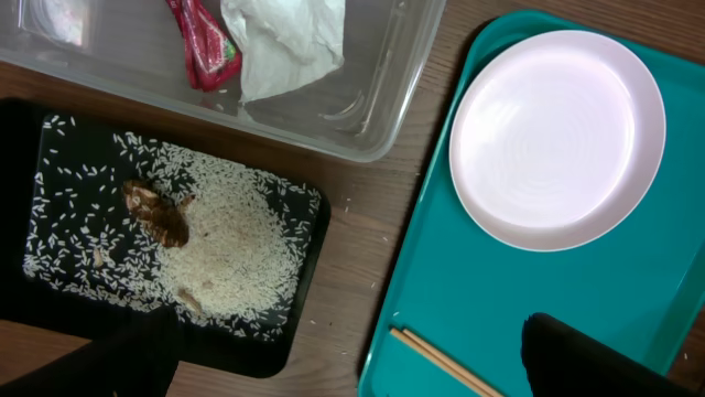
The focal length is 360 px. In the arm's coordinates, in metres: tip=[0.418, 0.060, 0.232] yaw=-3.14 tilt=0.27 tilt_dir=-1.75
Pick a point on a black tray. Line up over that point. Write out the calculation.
Black tray: pixel (42, 308)
Spot straight below the gripper: (340, 187)
Error right in the image ≈ -0.277 m
Error up in the image ≈ -0.114 m
Image right, in the arm's axes = (cos(yaw), sin(yaw)) = (cos(-3.14), sin(-3.14)) = (-1.000, -0.002)
Image up, in the arm's axes = (-sin(yaw), cos(yaw)) = (0.002, -1.000)
Move = error right × image right + error up × image up = -0.277 × (-1.000, -0.002) + (-0.114) × (0.002, -1.000) = (0.277, 0.115) m
New position = tip + move = (0.418, 0.060) + (0.277, 0.115) = (0.695, 0.175) m
Length of the move = √(0.277² + 0.115²) = 0.300 m
Lined up before the move (within 0.02 m)? 0.300 ≥ 0.02, so no
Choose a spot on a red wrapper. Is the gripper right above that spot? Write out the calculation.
Red wrapper: pixel (214, 58)
Spot straight below the gripper: (340, 187)
Error right in the image ≈ -0.099 m
Error up in the image ≈ 0.105 m
Image right, in the arm's axes = (cos(yaw), sin(yaw)) = (cos(-3.14), sin(-3.14)) = (-1.000, -0.002)
Image up, in the arm's axes = (-sin(yaw), cos(yaw)) = (0.002, -1.000)
Move = error right × image right + error up × image up = -0.099 × (-1.000, -0.002) + 0.105 × (0.002, -1.000) = (0.099, -0.105) m
New position = tip + move = (0.418, 0.060) + (0.099, -0.105) = (0.517, -0.045) m
Length of the move = √(0.099² + (-0.105)²) = 0.144 m
Lined up (within 0.02 m)? 0.144 ≥ 0.02, so no
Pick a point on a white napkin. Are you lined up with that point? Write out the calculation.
White napkin: pixel (284, 31)
Spot straight below the gripper: (340, 187)
Error right in the image ≈ -0.043 m
Error up in the image ≈ 0.123 m
Image right, in the arm's axes = (cos(yaw), sin(yaw)) = (cos(-3.14), sin(-3.14)) = (-1.000, -0.002)
Image up, in the arm's axes = (-sin(yaw), cos(yaw)) = (0.002, -1.000)
Move = error right × image right + error up × image up = -0.043 × (-1.000, -0.002) + 0.123 × (0.002, -1.000) = (0.043, -0.123) m
New position = tip + move = (0.418, 0.060) + (0.043, -0.123) = (0.461, -0.063) m
Length of the move = √(0.043² + (-0.123)²) = 0.130 m
Lined up (within 0.02 m)? 0.130 ≥ 0.02, so no
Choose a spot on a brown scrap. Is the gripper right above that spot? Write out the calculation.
Brown scrap: pixel (160, 216)
Spot straight below the gripper: (340, 187)
Error right in the image ≈ -0.154 m
Error up in the image ≈ -0.023 m
Image right, in the arm's axes = (cos(yaw), sin(yaw)) = (cos(-3.14), sin(-3.14)) = (-1.000, -0.002)
Image up, in the arm's axes = (-sin(yaw), cos(yaw)) = (0.002, -1.000)
Move = error right × image right + error up × image up = -0.154 × (-1.000, -0.002) + (-0.023) × (0.002, -1.000) = (0.154, 0.023) m
New position = tip + move = (0.418, 0.060) + (0.154, 0.023) = (0.572, 0.083) m
Length of the move = √(0.154² + 0.023²) = 0.156 m
Lined up (within 0.02 m)? 0.156 ≥ 0.02, so no
